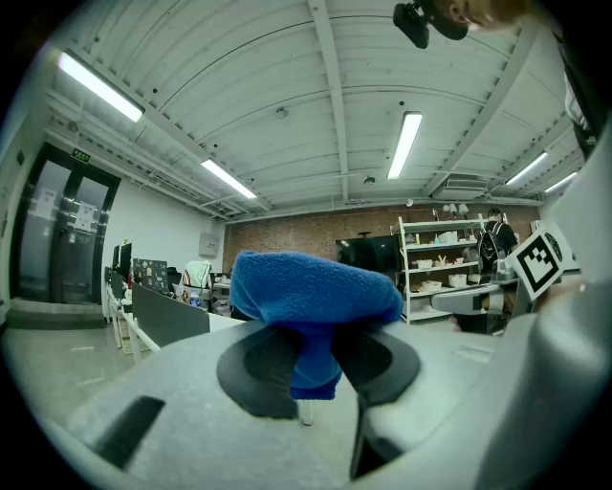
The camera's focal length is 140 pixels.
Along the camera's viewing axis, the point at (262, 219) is three hundred ninety-three centimetres out.
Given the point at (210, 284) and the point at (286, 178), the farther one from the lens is the point at (286, 178).
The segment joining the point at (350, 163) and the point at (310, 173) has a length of seventy-eight centimetres.
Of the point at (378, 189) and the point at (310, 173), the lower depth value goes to the point at (310, 173).
